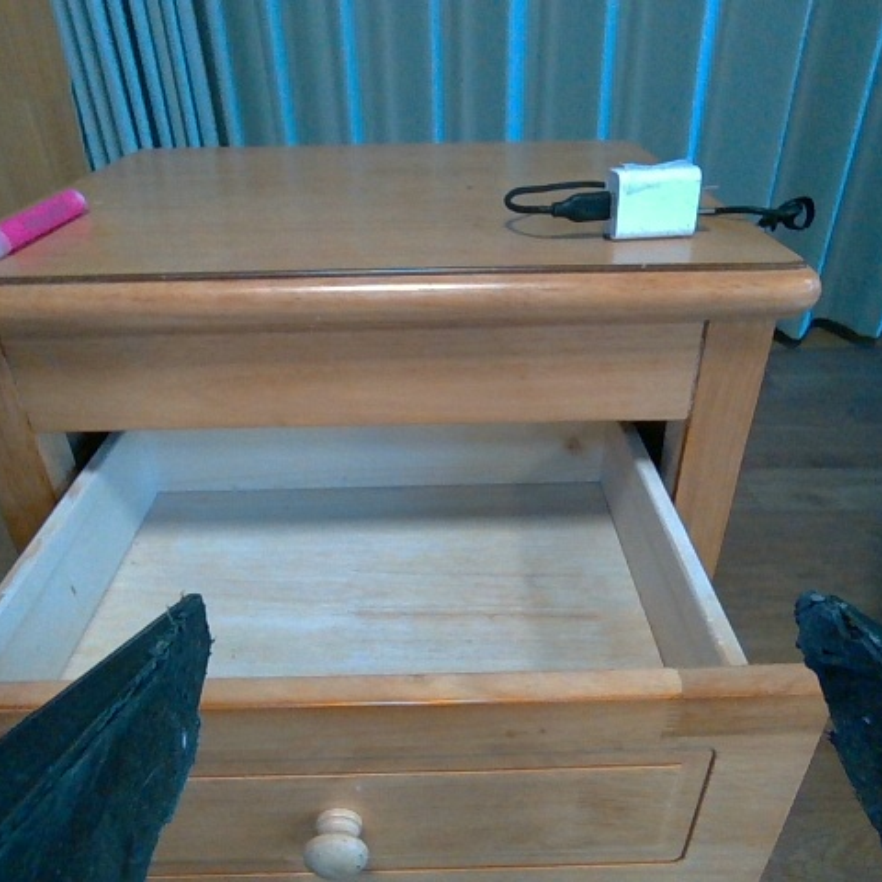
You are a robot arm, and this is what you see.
Operator: How should the TCP move, along its own three axes, to reach the drawer at pixel (397,695)?
A. left 2.2 cm, then down 13.3 cm, then forward 10.3 cm B. right 2.2 cm, then down 13.3 cm, then forward 10.3 cm C. right 2.2 cm, then up 13.3 cm, then forward 10.3 cm D. left 2.2 cm, then up 13.3 cm, then forward 10.3 cm
Robot: A
Operator: How far in the gripper's pointing direction does the white charger at pixel (658,199) lie beyond the fingertips?
A. 19.7 cm B. 34.2 cm C. 11.4 cm D. 59.4 cm
Robot: B
Operator: Give me the side offset to the white charger at pixel (658,199), measured from the fingertips.
A. right 11.3 cm B. left 11.3 cm
Robot: A
